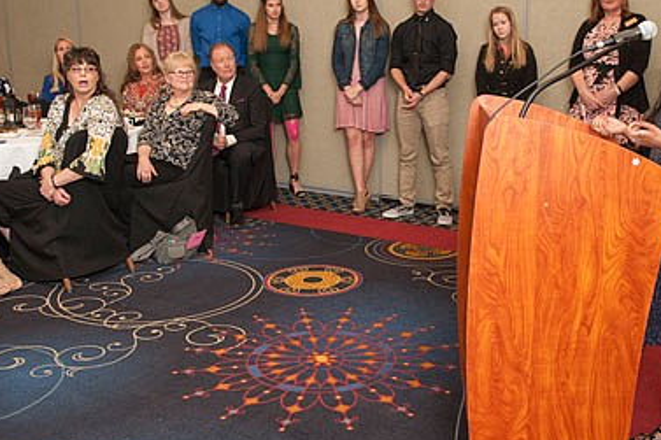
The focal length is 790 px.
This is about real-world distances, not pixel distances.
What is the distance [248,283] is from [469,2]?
3.02 meters

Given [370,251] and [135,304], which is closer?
[135,304]

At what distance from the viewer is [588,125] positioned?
236 cm

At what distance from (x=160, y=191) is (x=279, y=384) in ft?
7.44

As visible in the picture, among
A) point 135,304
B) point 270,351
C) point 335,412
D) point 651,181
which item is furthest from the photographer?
point 135,304

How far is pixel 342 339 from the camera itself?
3.85 m

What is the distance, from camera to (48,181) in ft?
15.7

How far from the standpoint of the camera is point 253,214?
6585 mm

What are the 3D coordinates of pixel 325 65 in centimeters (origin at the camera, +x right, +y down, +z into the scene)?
(-4, -141, 719)

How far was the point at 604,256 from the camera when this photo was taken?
84.3 inches

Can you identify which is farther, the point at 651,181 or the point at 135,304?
the point at 135,304

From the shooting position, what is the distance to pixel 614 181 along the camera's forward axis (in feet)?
6.87

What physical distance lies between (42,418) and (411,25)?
419 centimetres

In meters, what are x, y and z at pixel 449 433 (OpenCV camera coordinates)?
(0.45, 0.80, 2.94)

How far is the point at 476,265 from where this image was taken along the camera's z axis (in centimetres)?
215

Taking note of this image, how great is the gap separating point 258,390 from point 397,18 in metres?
4.15

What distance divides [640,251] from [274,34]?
532 centimetres

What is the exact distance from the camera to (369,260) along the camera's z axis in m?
5.17

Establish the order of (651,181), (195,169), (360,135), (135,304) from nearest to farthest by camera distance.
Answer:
1. (651,181)
2. (135,304)
3. (195,169)
4. (360,135)

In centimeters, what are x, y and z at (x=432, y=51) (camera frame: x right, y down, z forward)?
(81, -133, 615)

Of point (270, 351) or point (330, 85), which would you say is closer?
point (270, 351)

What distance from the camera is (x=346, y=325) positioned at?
13.2ft

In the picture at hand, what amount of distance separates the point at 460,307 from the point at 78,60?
313cm
